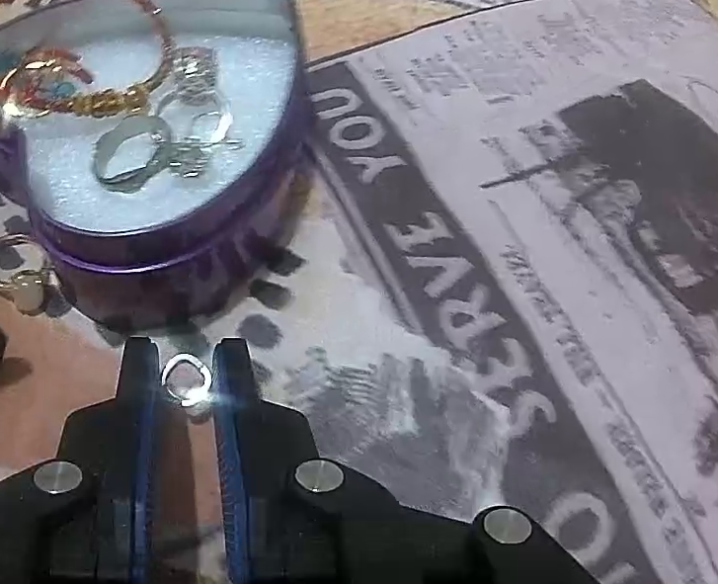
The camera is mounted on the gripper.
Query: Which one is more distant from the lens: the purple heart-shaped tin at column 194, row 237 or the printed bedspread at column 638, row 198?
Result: the printed bedspread
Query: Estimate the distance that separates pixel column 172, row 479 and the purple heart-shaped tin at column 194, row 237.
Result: 5.0cm
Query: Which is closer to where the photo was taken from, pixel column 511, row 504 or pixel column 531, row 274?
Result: pixel column 511, row 504
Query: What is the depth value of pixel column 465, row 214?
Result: 16.3cm
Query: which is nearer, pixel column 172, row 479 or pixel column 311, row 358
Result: pixel column 172, row 479
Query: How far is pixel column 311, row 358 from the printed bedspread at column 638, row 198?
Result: 11.1cm
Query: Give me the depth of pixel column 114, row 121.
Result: 14.2cm
